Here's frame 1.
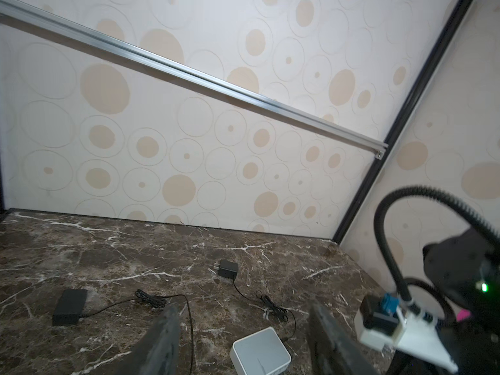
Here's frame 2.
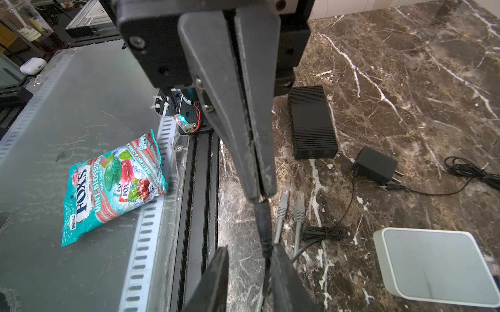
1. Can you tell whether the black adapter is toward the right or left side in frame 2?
right
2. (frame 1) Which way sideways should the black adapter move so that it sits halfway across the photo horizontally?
right
